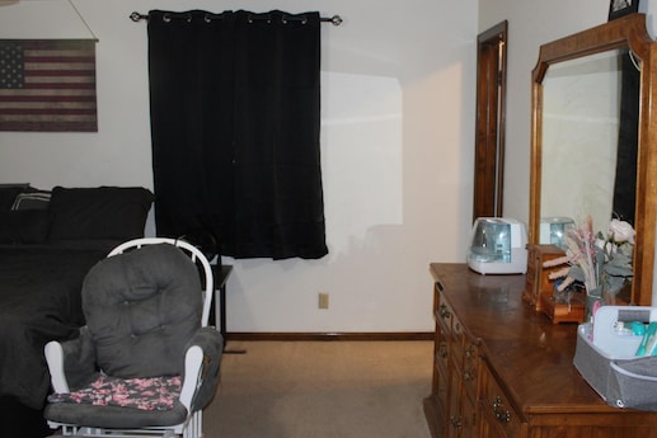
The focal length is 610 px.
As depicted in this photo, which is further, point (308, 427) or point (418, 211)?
point (418, 211)

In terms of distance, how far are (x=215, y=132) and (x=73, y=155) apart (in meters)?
1.02

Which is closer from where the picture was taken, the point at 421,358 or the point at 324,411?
the point at 324,411

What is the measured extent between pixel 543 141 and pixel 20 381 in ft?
7.69

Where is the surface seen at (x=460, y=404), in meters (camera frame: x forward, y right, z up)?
(2.26, 0.49, -0.69)

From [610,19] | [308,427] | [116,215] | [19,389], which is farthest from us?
[116,215]

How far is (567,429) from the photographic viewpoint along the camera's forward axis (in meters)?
1.49

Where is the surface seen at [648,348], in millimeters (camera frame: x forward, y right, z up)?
(1575, 845, -342)

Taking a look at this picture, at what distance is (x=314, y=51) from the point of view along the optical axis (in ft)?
12.7

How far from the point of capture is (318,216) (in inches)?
157

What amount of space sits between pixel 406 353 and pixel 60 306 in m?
2.15

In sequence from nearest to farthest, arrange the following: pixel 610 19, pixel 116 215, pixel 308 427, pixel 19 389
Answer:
pixel 610 19
pixel 19 389
pixel 308 427
pixel 116 215

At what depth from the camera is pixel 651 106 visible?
173cm

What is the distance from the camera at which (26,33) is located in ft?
13.3

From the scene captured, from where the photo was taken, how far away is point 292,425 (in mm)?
3042

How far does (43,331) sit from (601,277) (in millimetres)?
2159

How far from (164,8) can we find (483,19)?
206 centimetres

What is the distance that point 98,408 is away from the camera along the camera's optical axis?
2273 mm

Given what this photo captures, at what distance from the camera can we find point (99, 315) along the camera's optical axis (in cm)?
255

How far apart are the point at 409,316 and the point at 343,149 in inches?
49.1

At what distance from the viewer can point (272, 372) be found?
3.69 meters

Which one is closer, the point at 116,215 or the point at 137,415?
the point at 137,415

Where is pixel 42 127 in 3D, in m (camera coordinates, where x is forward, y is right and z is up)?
(4.13, -1.90, 0.61)
